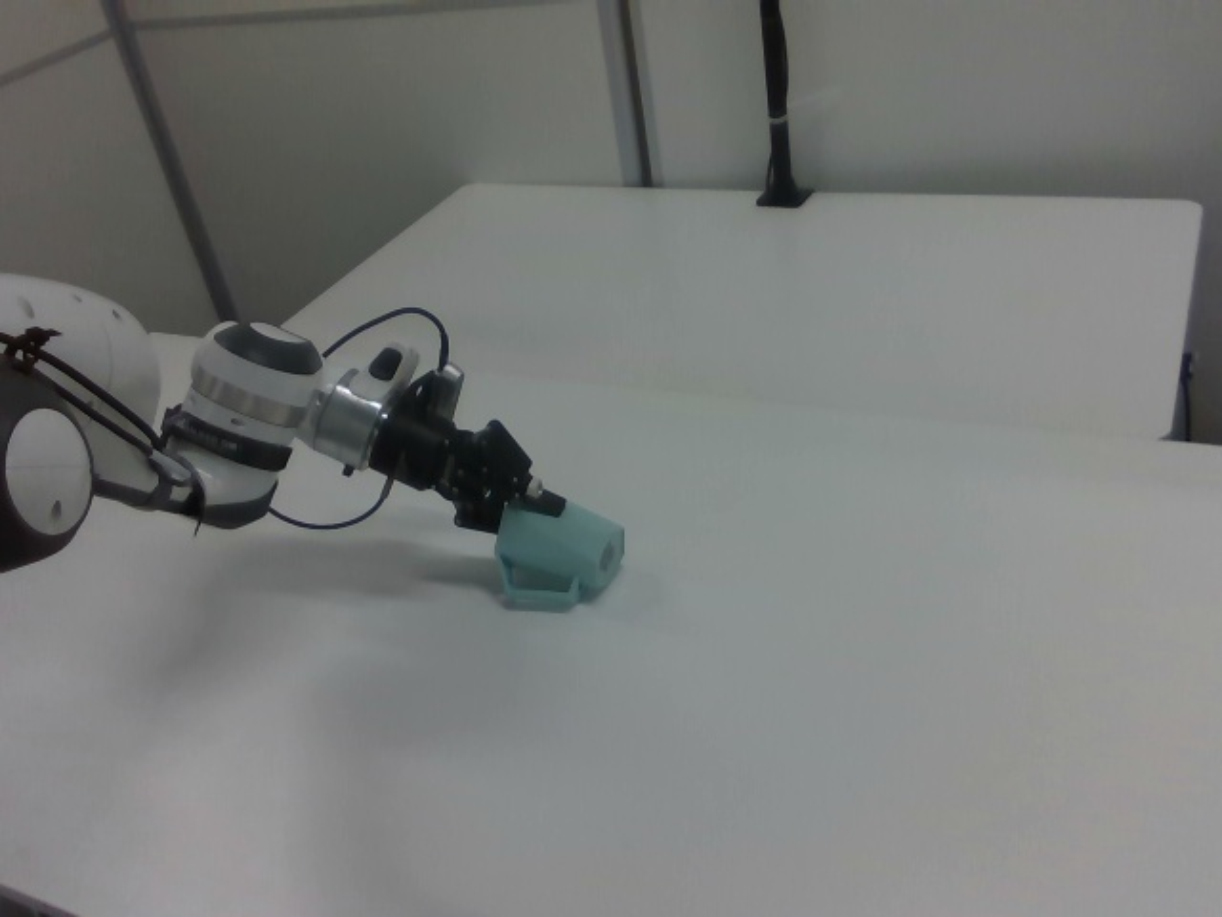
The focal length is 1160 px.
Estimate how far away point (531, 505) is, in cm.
110.2
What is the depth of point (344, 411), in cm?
106.5
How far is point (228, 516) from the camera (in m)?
0.99
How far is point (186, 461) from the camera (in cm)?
98.2
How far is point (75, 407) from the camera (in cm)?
73.7
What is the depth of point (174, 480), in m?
0.92
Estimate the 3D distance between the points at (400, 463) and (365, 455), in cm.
3.8
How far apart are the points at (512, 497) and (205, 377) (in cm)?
29.7
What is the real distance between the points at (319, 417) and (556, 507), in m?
0.23
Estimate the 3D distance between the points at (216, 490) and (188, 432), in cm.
5.7
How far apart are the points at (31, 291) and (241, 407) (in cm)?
27.1
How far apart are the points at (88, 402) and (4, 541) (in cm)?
16.7
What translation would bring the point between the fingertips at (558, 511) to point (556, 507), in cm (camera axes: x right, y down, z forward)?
-0.1, -0.4, -1.1
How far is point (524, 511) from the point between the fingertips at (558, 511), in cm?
3.3
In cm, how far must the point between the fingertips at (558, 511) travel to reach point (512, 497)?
4.6
